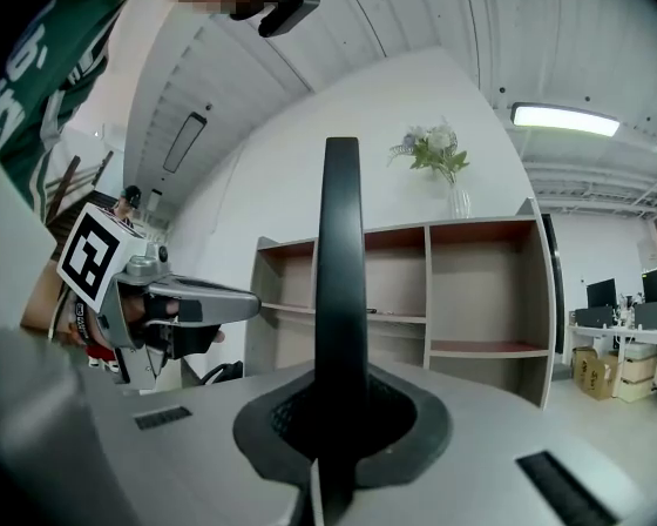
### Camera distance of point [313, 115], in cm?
Depth: 106.2 centimetres.

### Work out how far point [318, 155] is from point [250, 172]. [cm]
Around 76.5 centimetres, point to point.

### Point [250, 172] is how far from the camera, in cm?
About 133.1 centimetres.

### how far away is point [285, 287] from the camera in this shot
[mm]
It's 758 millimetres away.

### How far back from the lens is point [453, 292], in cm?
Close to 41.0 centimetres.

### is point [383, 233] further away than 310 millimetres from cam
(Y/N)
Y

